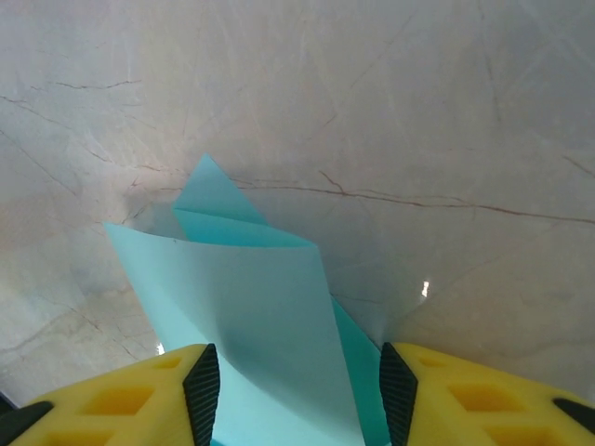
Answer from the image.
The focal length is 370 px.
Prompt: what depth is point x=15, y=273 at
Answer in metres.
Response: 0.204 metres

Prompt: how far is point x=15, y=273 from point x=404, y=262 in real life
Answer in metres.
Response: 0.219 metres

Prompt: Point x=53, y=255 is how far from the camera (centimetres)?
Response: 17.2 centimetres

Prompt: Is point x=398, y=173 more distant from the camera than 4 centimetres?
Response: Yes

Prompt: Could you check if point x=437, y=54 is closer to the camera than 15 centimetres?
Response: Yes

